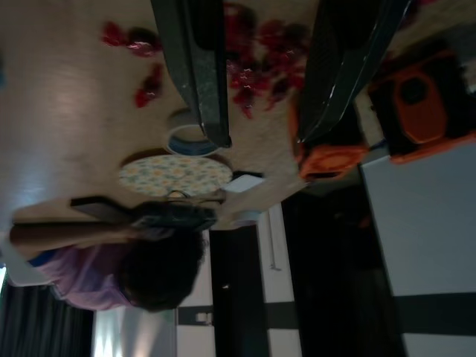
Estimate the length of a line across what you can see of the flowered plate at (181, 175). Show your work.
Real size ≈ 18.6 cm
Endpoints: (120, 175), (231, 175)
Size in pixels = 231 - 120 = 111 px
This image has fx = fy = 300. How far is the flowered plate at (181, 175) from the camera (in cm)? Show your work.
Depth = focal length · real size / size in pixels = 300 · 18.6 / 111 = 50.3 cm
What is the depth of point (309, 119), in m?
0.097
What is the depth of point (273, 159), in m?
0.505
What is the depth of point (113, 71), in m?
0.276
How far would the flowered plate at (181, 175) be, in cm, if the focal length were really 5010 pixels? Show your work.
Depth = focal length · real size / size in pixels = 5010 · 18.6 / 111 = 839.5 cm
